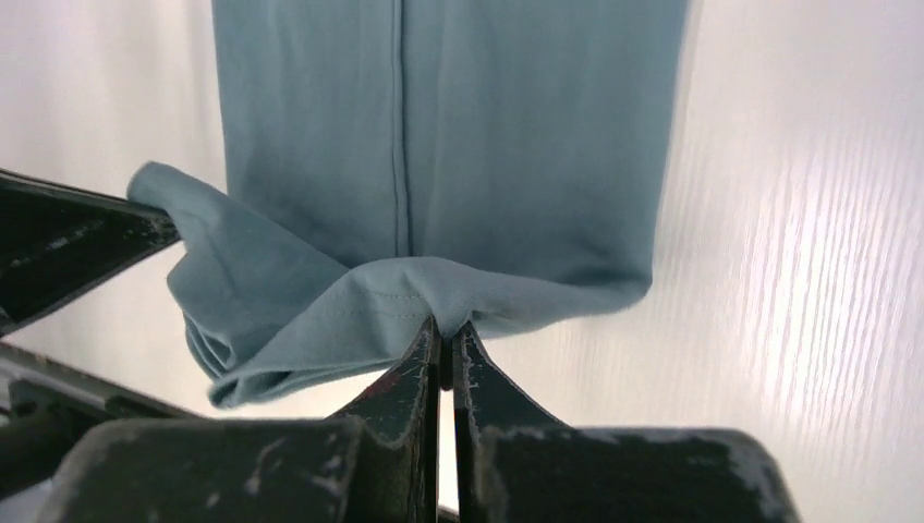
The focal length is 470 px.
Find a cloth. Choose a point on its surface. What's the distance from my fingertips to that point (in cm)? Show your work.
Where the fingertips would meet: at (449, 329), depth ≈ 14.9 cm
Cloth: at (447, 125), depth ≈ 23.0 cm
Forward = object depth − fingertip depth = 23.0 − 14.9 = 8.1 cm
Right of the fingertips ≈ -0.3 cm
Down from the fingertips ≈ -8.8 cm
Straight-line distance = √(forward² + right² + down²) = √(8.1² + (-0.3)² + (-8.8)²) = 12.0 cm
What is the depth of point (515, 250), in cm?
22.6
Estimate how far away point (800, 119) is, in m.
0.17
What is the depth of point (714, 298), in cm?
19.4
